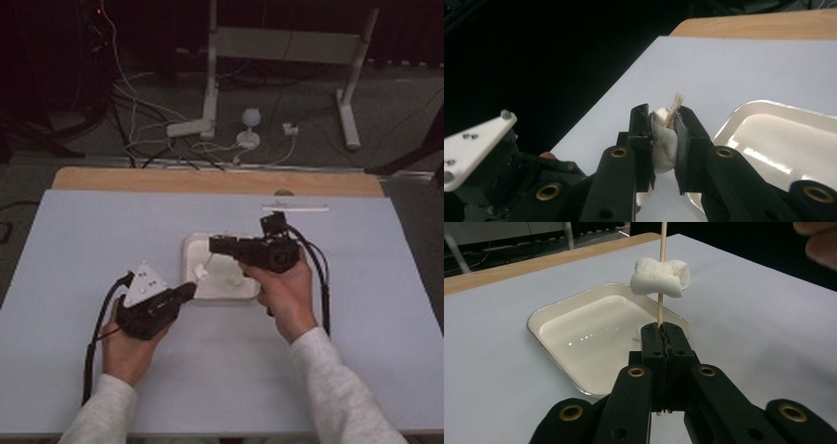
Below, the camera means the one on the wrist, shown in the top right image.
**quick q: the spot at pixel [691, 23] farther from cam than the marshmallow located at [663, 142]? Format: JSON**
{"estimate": true}

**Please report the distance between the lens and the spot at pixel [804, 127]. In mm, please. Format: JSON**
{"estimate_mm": 216}

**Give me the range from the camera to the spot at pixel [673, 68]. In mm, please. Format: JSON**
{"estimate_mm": 415}

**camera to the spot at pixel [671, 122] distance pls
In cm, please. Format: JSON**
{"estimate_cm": 9.7}

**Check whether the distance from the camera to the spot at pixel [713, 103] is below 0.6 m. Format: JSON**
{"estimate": true}

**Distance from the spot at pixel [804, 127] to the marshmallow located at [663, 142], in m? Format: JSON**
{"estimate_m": 0.208}

